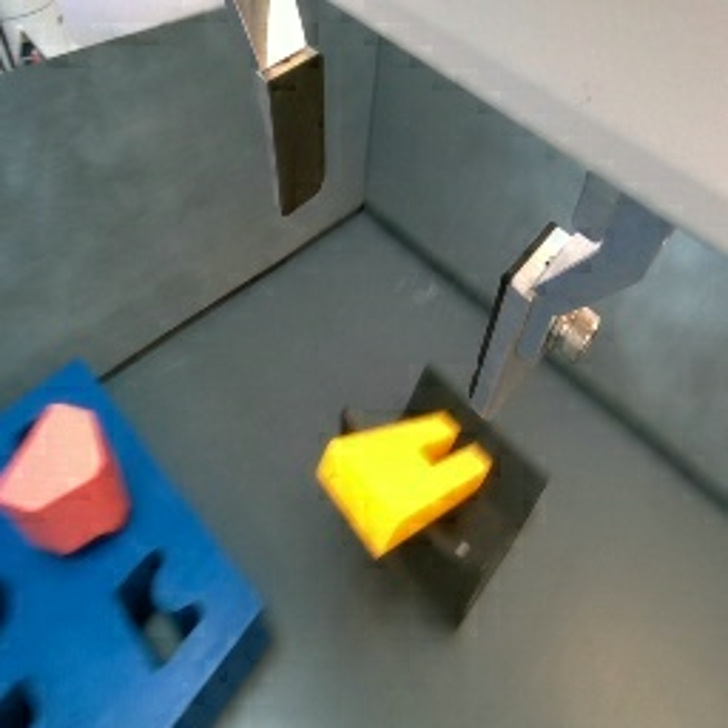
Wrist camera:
shallower of the spot at [118, 524] and the spot at [598, 191]: The spot at [598, 191]
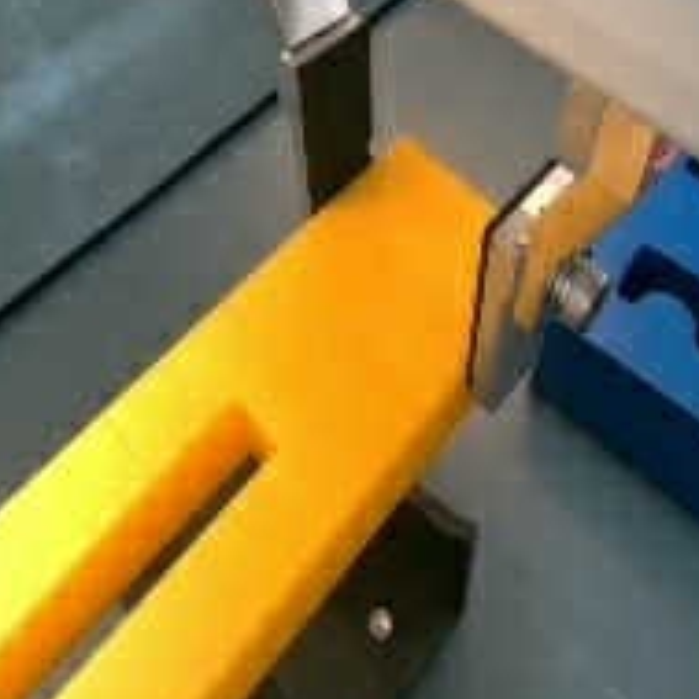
shallower of the spot at [589, 134] and the spot at [238, 401]: The spot at [589, 134]
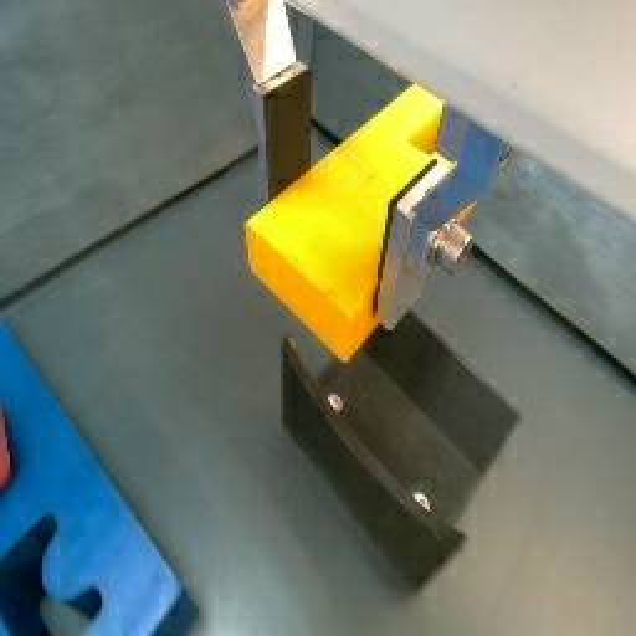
shallower of the spot at [567, 455] and the spot at [63, 118]: The spot at [567, 455]
